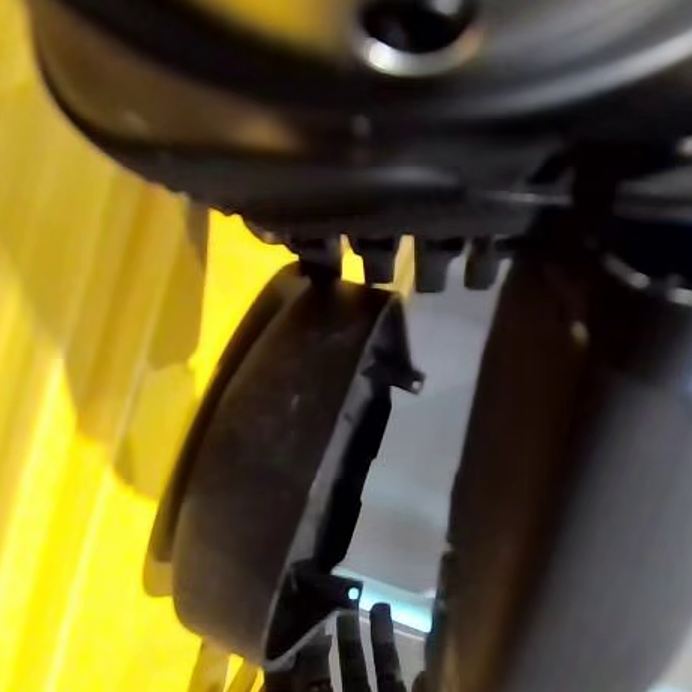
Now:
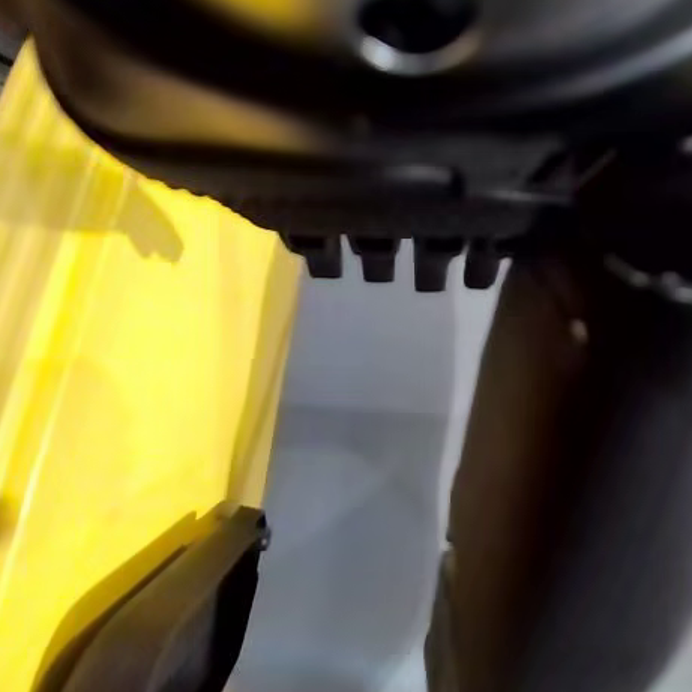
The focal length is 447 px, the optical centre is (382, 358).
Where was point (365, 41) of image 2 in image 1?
moved
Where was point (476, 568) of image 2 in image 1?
on the gripper
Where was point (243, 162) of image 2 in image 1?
on the gripper
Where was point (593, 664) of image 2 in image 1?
on the gripper
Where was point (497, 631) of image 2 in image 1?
on the gripper
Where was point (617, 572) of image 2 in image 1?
on the gripper
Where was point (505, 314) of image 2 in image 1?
on the gripper
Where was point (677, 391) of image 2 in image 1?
on the gripper
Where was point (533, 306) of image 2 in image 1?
on the gripper
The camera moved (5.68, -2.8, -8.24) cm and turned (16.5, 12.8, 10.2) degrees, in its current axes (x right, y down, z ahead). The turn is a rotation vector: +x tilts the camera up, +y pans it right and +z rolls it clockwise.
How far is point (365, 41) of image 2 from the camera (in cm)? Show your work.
Match in image 1: it moved, so can't triangulate
Depth by eye ≈ 4.2 cm
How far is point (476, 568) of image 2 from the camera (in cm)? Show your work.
Match in image 1: it moves with the camera, so can't triangulate
Depth by eye ≈ 6.8 cm
